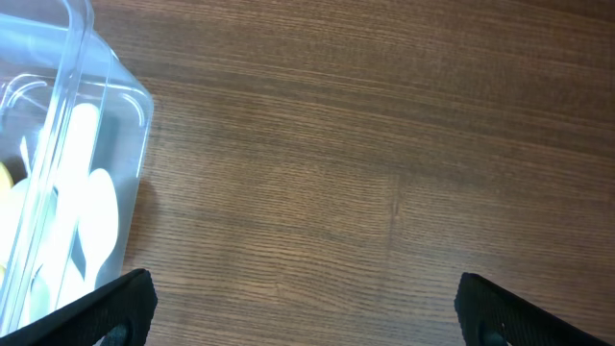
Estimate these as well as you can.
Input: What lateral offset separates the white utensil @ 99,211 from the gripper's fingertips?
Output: left: 13 centimetres
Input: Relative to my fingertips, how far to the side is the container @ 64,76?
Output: left: 10 centimetres
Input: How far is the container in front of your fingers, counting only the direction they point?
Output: roughly 6 centimetres
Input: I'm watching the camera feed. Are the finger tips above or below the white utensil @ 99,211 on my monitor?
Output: below
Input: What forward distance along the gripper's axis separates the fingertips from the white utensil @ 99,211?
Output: roughly 10 centimetres
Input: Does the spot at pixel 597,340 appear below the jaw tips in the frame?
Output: yes
